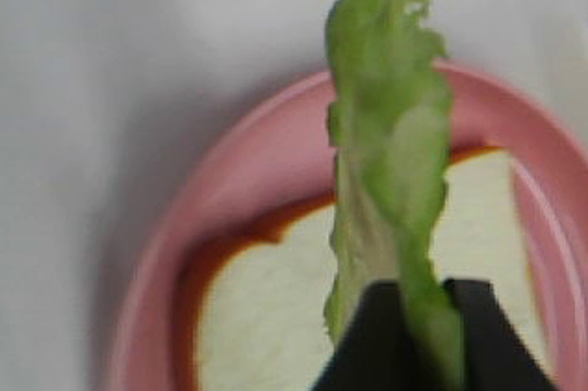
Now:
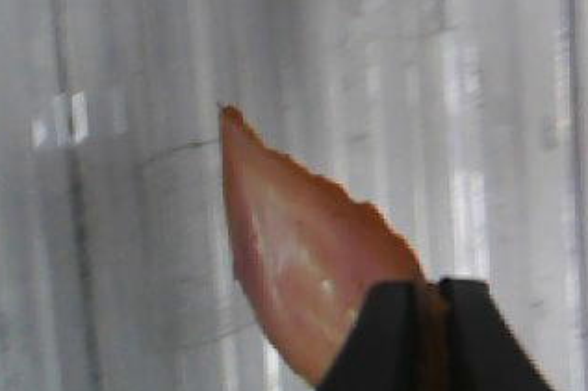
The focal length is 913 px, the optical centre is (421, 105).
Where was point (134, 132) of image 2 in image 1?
out of view
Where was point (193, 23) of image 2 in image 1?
out of view
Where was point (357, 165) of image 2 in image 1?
out of view
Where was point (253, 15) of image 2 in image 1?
out of view
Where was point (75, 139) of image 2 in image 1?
out of view
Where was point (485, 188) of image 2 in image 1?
out of view
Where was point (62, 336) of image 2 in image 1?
out of view
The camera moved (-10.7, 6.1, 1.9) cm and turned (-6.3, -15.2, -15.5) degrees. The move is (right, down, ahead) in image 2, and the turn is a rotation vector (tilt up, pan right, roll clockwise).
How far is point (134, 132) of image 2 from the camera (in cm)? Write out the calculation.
Match in image 1: out of view, so can't triangulate
Depth by eye ≈ 23.3 cm
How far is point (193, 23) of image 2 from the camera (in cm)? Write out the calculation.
Match in image 1: out of view, so can't triangulate
Depth by eye ≈ 23.6 cm
